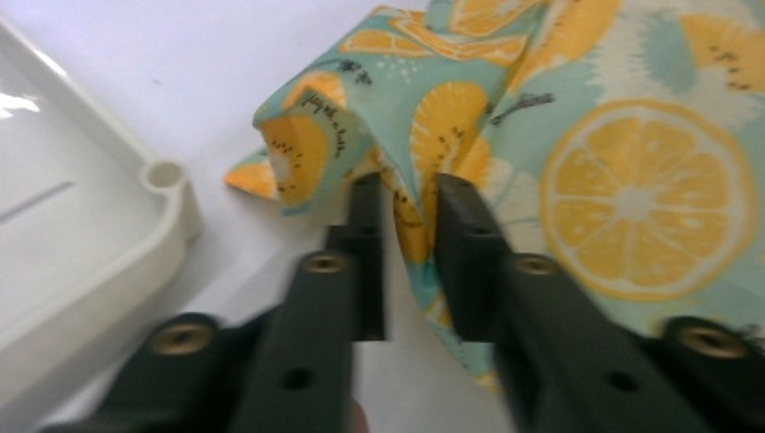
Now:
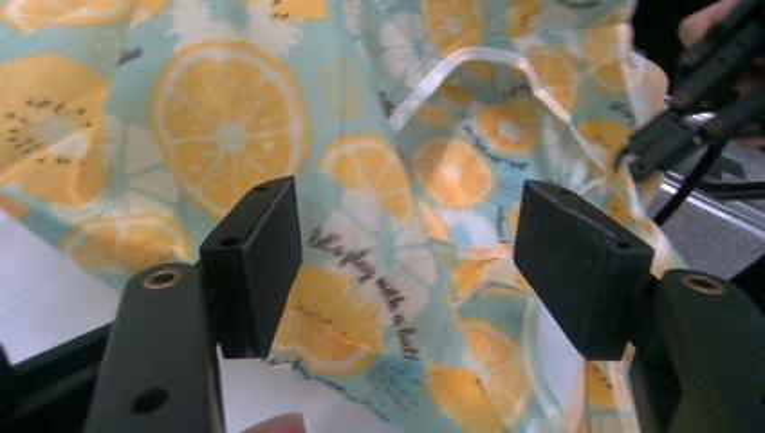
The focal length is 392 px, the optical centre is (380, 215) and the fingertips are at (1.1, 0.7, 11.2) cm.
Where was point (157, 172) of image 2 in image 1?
[526, 226]
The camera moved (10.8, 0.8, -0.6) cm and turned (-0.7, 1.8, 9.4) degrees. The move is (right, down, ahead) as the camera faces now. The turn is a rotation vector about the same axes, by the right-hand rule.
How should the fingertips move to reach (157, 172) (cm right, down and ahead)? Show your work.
Match in image 1: (526, 226)
Lens distortion: small
Corrected for the turn = (526, 226) rotated by (0.7, -1.8, -9.4) degrees = (512, 198)
Disparity in x = 512 - 157 = 355 px
Pixels from centre = 512 - 380 = 132 px
Depth = (focal length · move right - pixels from centre · move ahead) / disparity = (392 · 10.8 - 132 · (-0.6)) / 355 = (4233.6 - (-79.2)) / 355 = 4312.8 / 355 = 12.1 cm
Right of the camera = (x - centre x) · depth / focal length = (157 - 380) · 12.1 / 392 = -6.9 cm
Down from the camera = (y - centre y) · depth / focal length = (172 - 215) · 12.1 / 392 = -1.3 cm
Offset = (right, down, depth) - fingertips = (-6.9, -1.3, 12.1) - (1.1, 0.7, 11.2) = (-8.0, -2.0, 0.9) cm
Would the fingertips close on that exact spot? no
